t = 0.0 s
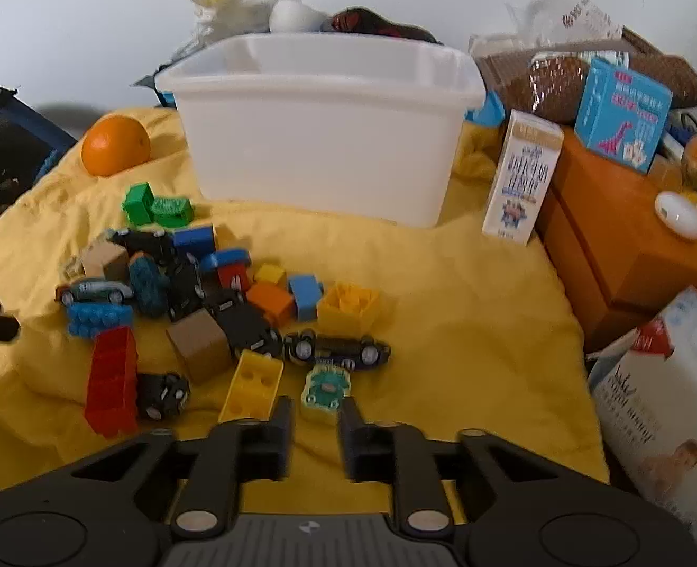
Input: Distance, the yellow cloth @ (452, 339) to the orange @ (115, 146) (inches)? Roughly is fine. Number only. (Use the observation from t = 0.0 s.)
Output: 16
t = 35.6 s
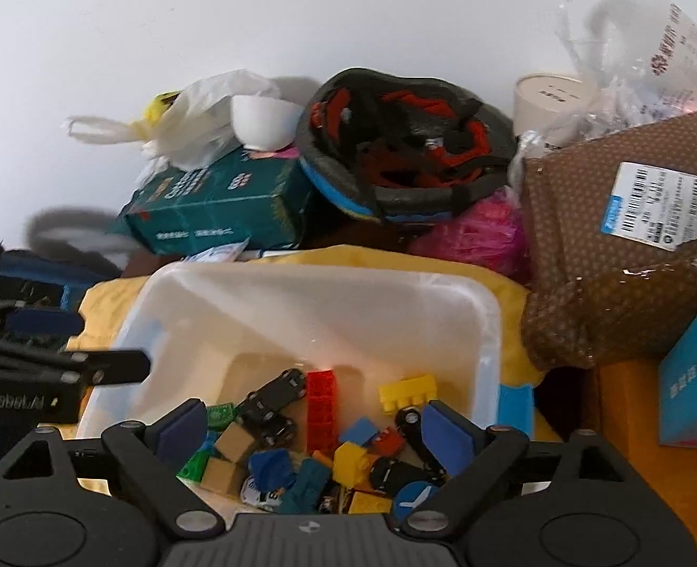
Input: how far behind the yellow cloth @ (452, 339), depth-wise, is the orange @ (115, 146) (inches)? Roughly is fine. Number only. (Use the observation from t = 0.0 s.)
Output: 5
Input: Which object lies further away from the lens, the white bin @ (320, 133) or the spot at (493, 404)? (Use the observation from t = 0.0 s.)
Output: white bin @ (320, 133)
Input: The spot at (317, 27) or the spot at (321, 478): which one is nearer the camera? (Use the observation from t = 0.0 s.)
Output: spot at (321, 478)
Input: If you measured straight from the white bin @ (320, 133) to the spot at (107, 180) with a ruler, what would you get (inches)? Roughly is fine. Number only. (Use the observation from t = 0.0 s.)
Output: 10
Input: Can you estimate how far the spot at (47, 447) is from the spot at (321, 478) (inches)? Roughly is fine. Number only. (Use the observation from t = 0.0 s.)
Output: 6
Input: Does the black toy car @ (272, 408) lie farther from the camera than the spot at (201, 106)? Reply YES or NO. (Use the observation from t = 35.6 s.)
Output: NO
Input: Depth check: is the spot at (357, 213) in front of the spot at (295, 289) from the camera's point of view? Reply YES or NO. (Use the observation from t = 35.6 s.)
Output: NO
